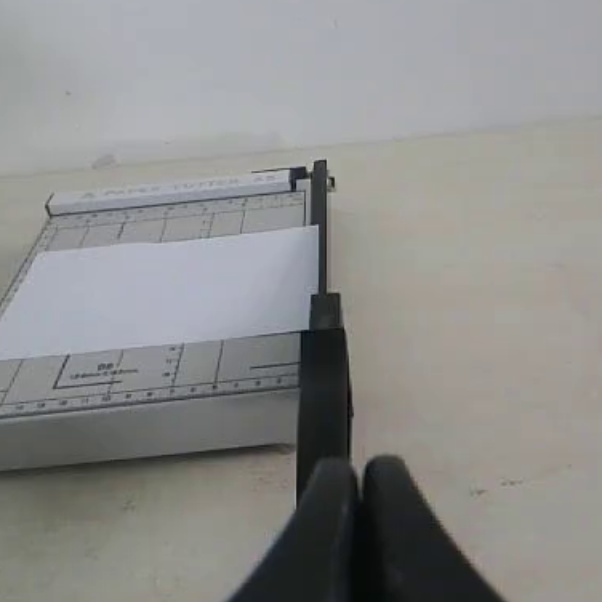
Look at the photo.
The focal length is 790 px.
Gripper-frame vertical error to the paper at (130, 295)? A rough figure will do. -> 0.08m down.
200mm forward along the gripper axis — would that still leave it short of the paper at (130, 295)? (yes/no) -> Yes.
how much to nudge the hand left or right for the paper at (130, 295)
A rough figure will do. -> 0.13m left.
